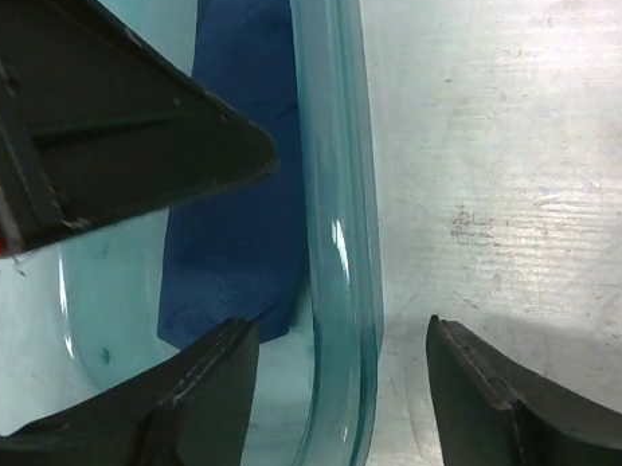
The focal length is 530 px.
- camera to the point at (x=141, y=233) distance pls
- About 27.3 centimetres.
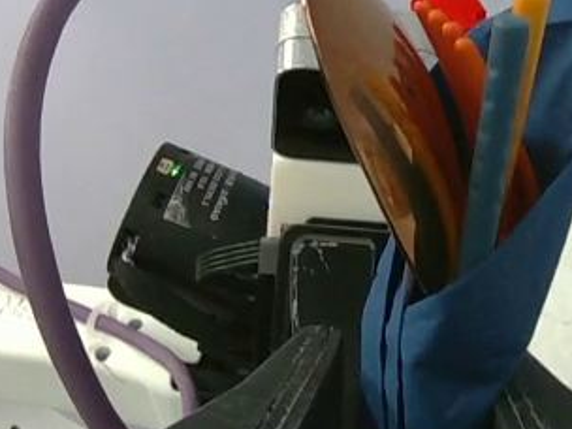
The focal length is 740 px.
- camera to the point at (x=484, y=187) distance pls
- About 9.4 centimetres.
